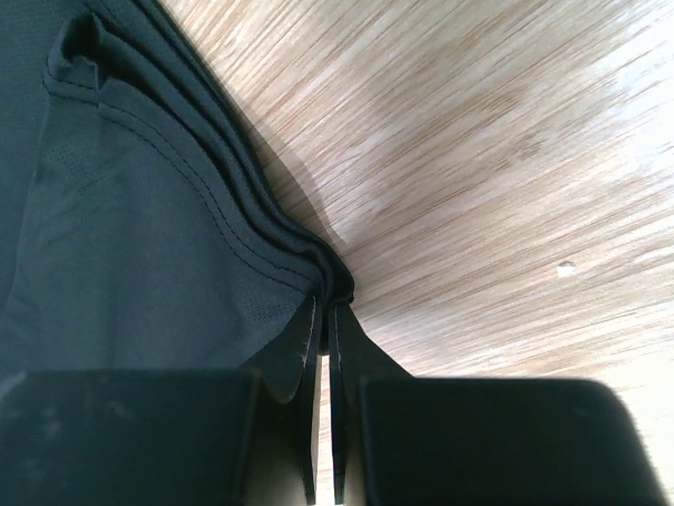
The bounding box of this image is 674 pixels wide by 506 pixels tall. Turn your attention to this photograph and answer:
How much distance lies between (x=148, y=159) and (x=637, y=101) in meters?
0.14

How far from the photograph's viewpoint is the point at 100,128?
147mm

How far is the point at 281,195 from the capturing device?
13.7cm

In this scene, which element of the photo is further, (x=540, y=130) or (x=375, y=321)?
(x=375, y=321)

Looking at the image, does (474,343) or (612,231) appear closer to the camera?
(612,231)

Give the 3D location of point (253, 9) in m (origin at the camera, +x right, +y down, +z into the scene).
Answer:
(-0.022, -0.063, 0.113)

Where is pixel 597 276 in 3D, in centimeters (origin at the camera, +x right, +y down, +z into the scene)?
(6.8, 0.6, 11.3)

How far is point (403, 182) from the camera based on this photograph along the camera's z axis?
0.395 ft

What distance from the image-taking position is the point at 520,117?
0.335 ft

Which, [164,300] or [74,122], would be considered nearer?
[74,122]

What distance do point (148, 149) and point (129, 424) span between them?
129 millimetres

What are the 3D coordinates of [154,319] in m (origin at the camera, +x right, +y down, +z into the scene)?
(-0.079, 0.029, 0.187)

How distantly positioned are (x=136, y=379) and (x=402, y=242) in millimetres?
102

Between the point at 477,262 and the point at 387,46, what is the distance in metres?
0.06

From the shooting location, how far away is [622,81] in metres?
0.09

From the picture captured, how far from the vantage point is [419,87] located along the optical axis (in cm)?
10.7

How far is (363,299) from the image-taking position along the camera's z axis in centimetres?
14.5

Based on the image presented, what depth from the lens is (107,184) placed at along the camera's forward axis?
15.8cm

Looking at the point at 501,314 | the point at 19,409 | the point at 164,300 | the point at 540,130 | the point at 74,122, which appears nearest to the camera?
the point at 19,409

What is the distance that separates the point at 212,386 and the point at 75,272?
191 mm

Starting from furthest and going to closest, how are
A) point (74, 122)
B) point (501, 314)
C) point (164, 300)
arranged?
point (164, 300) > point (74, 122) > point (501, 314)

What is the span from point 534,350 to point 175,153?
0.419 ft

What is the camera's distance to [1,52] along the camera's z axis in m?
0.15
